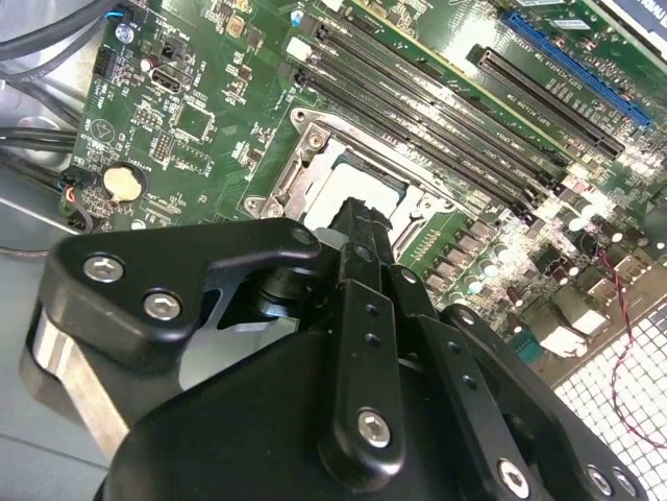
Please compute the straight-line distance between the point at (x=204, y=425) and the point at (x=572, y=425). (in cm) About 7.7 cm.
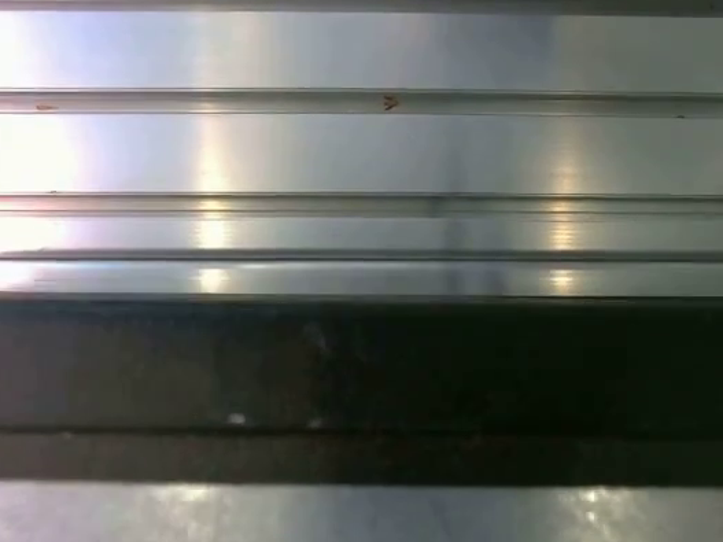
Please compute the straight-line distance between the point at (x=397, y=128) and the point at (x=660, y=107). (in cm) About 10.5 cm.
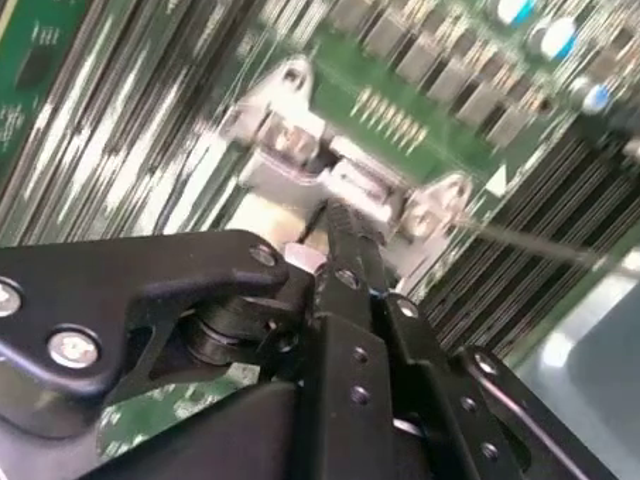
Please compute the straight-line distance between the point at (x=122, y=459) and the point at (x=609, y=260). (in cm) About 16.7 cm.
